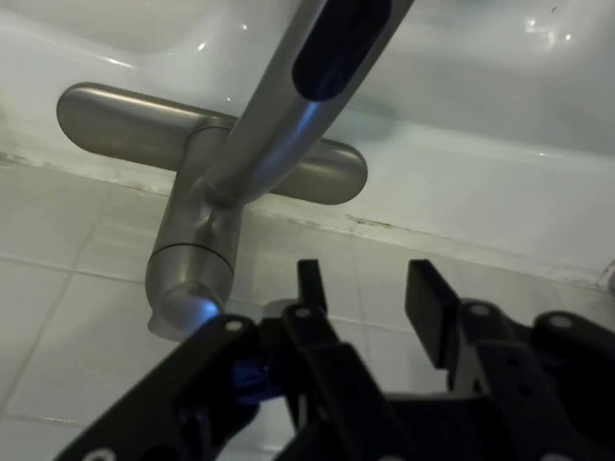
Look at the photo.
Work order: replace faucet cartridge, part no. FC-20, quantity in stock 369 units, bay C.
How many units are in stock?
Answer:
There are 369 units in stock.
Tell me the distance between the camera and the point near (275, 144). (in cm)
Answer:
18.8 cm
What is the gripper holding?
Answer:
Nothing
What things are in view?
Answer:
A brushed metal faucet, a white sink, white tiles and a black gripper are in view.
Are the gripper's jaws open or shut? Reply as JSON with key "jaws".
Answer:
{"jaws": "open"}
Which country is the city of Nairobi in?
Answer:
Nairobi is in Kenya.
